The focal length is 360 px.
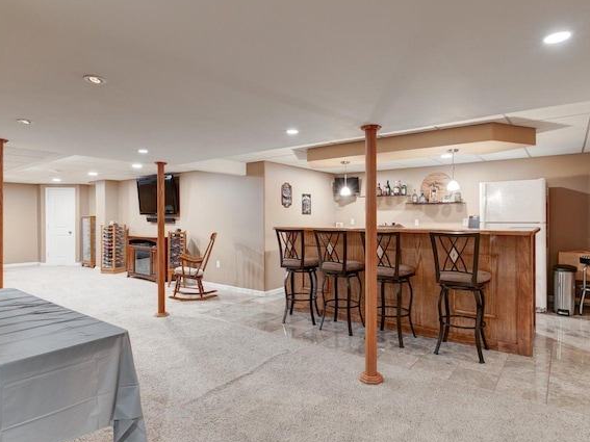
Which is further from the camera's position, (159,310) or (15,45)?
(159,310)

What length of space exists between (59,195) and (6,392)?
394 inches

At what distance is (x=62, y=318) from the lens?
6.39 ft

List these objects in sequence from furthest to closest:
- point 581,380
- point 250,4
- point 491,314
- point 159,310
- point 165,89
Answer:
point 159,310
point 491,314
point 581,380
point 165,89
point 250,4

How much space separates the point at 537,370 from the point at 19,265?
1125 cm

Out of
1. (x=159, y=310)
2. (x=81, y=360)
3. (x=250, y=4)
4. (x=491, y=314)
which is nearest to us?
(x=250, y=4)

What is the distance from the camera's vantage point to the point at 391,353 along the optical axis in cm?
358

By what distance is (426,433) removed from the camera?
2257 mm

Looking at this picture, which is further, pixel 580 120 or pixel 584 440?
pixel 580 120

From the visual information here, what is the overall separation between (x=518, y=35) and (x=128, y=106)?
2.31m

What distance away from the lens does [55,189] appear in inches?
383

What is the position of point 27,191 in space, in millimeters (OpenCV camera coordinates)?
(-7171, -781, 9537)

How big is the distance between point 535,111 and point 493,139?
1.89ft

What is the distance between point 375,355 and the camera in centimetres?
298

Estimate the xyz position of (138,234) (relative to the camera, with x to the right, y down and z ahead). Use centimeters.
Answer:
(-370, 32, 845)

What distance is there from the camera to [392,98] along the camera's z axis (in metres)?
2.39

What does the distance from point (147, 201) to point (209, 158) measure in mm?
3954

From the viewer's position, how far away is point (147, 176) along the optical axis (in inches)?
313

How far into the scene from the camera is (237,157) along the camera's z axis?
5841 millimetres

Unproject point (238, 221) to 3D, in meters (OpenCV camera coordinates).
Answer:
(-1.02, 0.00, 6.49)

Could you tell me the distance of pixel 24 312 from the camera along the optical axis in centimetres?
208

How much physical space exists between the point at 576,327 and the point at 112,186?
9.39 metres

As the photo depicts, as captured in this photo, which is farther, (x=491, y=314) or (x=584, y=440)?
(x=491, y=314)
